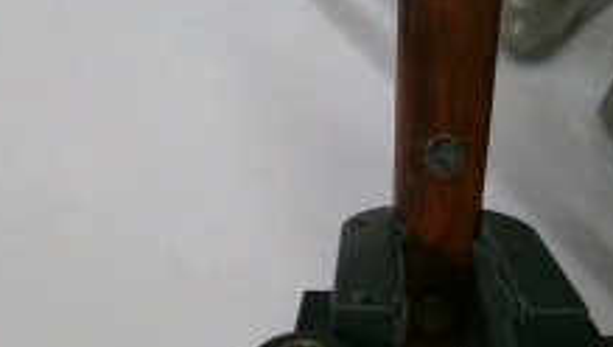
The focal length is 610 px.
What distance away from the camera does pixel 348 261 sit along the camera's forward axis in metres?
0.080

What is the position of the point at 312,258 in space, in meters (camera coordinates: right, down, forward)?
(0.002, 0.024, 0.171)

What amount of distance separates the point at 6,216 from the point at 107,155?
0.037 metres

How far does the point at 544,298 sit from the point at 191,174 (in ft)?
0.446

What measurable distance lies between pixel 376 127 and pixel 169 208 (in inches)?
2.61

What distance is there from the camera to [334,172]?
177 millimetres

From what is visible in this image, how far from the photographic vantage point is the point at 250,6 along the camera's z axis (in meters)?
0.202

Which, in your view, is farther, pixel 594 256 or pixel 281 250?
pixel 281 250

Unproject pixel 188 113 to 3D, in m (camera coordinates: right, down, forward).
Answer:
(-0.036, -0.018, 0.196)

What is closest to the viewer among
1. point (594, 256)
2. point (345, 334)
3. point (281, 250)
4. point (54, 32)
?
point (345, 334)

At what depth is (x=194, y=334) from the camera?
0.567 feet

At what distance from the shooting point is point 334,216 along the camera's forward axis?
17.3 centimetres

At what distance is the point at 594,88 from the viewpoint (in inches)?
6.52

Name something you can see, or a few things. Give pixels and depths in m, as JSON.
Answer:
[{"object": "handle", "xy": [449, 57], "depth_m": 0.074}]

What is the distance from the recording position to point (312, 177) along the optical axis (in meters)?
0.178

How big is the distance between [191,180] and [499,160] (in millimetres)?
91

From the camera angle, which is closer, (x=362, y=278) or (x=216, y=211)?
(x=362, y=278)

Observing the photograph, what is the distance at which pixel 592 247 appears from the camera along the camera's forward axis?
0.501ft
